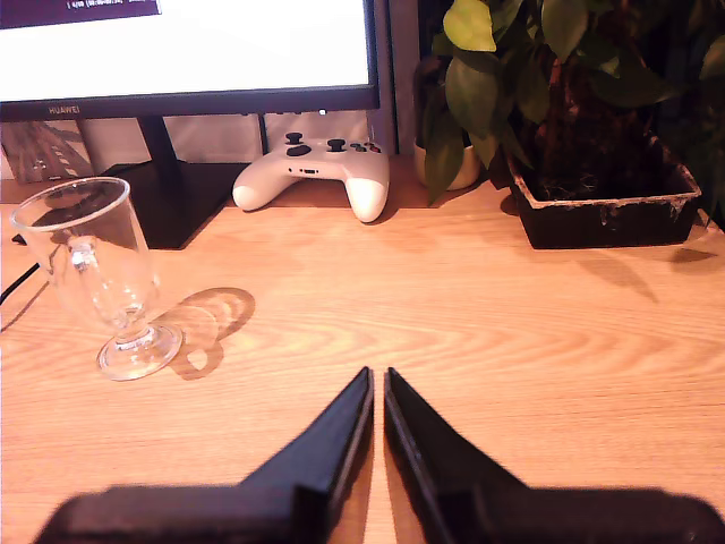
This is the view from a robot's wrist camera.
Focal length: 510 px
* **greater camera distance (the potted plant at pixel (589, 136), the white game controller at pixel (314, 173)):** the white game controller
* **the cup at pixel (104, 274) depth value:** 28.8 centimeters
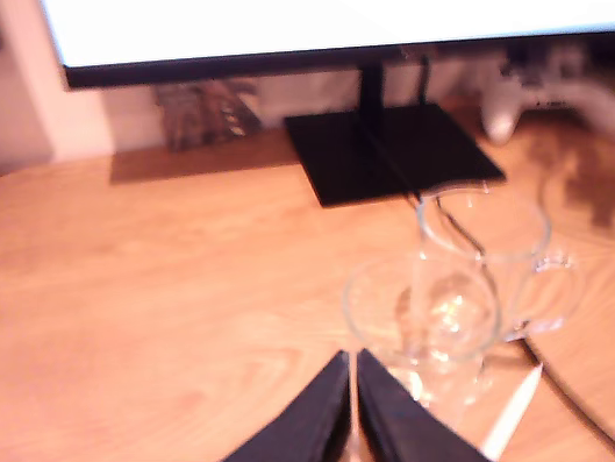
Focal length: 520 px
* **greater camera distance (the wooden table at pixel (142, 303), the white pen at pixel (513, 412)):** the wooden table
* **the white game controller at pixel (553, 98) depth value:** 56.0 centimeters
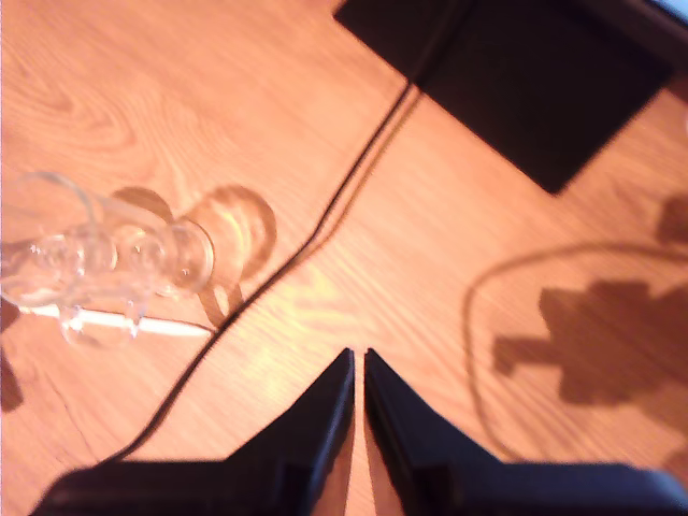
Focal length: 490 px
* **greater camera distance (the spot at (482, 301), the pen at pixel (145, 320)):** the pen at pixel (145, 320)
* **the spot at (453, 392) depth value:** 28.4 centimeters
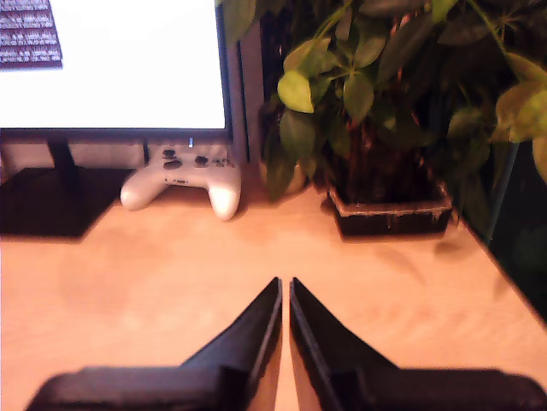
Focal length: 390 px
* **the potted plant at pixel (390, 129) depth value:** 37.6 centimeters
